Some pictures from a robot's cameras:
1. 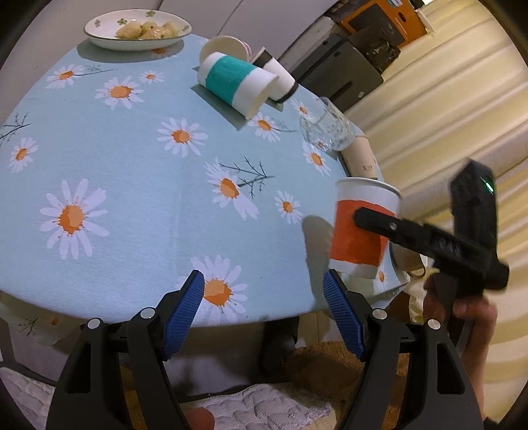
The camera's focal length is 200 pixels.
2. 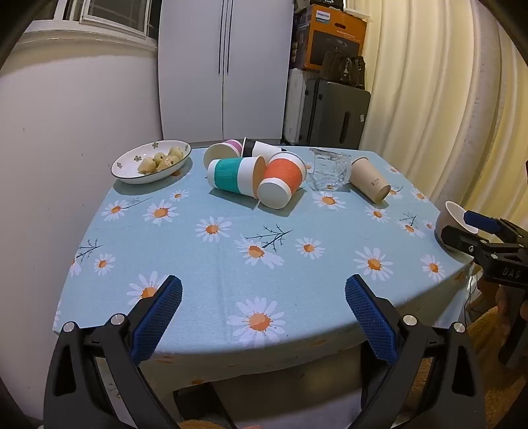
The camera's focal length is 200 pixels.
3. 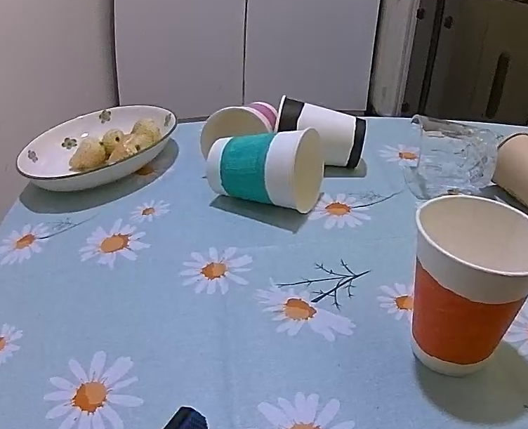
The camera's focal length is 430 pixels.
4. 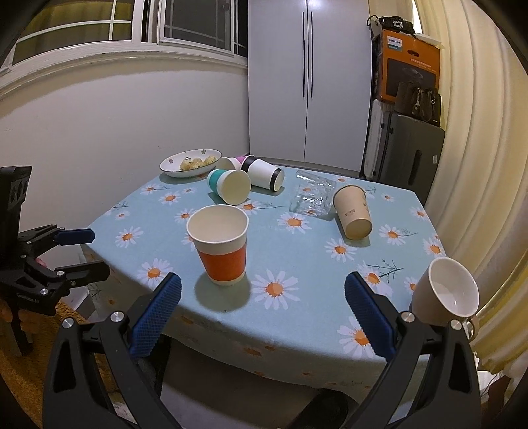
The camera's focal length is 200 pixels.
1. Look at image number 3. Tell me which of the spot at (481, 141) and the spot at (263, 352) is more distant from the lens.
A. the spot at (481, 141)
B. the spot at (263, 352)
A
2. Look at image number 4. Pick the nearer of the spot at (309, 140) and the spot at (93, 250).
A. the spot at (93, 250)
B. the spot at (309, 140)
A
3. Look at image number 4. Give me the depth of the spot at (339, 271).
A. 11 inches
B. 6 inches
A
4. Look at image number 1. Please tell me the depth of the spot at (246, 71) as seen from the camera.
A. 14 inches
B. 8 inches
B
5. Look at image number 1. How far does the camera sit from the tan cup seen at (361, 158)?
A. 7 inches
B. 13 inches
B
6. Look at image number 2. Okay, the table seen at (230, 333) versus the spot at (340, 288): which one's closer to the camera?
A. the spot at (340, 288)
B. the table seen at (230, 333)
B
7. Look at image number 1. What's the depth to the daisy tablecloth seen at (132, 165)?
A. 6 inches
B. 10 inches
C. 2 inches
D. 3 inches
A
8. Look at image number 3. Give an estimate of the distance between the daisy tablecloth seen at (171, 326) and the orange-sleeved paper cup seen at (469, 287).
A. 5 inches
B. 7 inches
B
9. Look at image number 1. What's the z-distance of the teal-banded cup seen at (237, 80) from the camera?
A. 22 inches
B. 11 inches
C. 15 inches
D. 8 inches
D
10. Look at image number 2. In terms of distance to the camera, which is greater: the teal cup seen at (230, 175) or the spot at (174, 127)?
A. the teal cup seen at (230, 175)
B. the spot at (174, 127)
B
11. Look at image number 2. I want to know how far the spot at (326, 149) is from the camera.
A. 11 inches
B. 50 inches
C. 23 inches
C
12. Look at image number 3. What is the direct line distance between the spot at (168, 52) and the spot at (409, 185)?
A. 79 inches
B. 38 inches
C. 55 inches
C
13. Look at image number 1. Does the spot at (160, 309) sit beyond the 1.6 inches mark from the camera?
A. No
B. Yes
B
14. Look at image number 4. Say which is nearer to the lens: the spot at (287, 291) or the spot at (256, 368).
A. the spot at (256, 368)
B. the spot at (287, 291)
B
